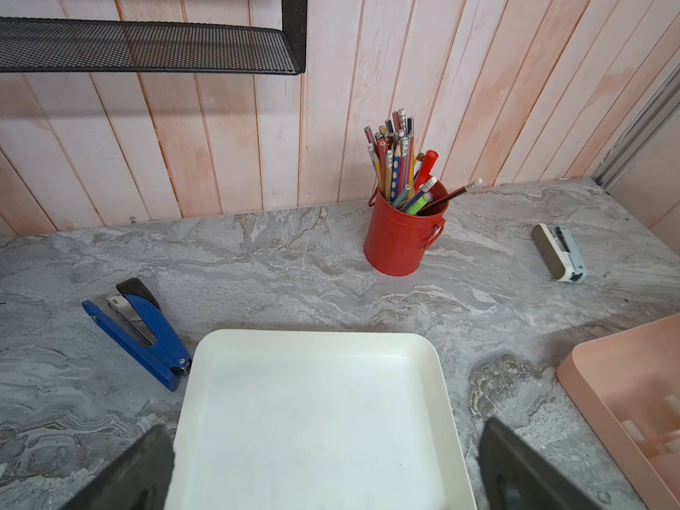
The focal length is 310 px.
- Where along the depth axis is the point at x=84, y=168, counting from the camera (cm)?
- About 42.1cm
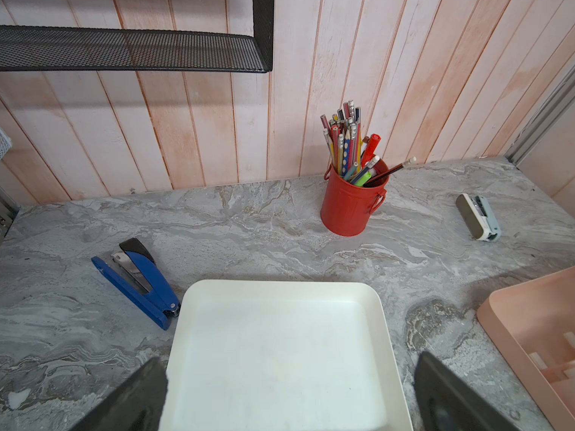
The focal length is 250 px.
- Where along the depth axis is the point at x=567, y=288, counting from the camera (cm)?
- About 42.5cm
